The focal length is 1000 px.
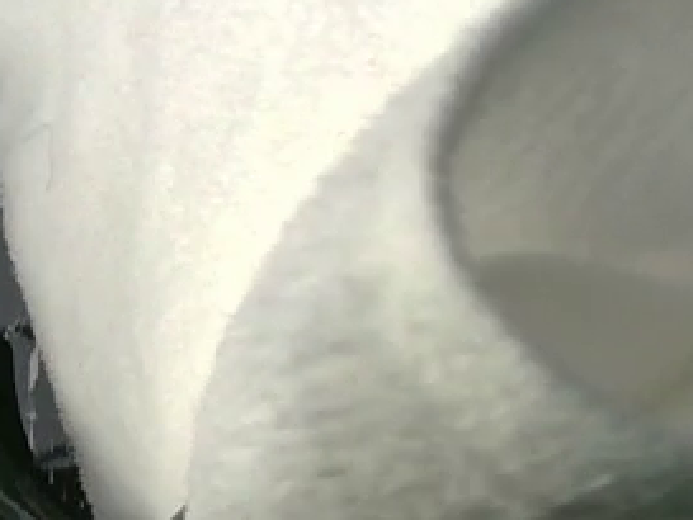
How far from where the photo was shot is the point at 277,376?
8.7 cm

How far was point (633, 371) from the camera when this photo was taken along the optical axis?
8.6 centimetres

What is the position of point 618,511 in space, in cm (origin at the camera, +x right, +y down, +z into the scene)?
(2.2, 2.1, 8.1)

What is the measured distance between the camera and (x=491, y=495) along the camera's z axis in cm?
8.2

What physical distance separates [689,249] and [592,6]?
0.87 inches

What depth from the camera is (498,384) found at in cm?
7.8

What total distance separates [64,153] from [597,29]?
16.1 centimetres

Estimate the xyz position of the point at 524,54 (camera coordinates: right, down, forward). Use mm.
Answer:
(15, -17, 85)

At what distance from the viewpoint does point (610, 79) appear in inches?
3.38

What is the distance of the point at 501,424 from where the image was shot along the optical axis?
7.9 centimetres

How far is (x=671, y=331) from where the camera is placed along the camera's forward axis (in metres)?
0.09

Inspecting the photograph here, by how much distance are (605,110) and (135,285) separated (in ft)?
0.42

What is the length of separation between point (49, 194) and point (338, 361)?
15.7cm

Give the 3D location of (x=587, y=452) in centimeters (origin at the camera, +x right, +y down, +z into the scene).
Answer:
(1.9, 1.5, 7.7)

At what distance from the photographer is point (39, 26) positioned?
9.50 inches

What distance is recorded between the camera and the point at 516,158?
0.09m
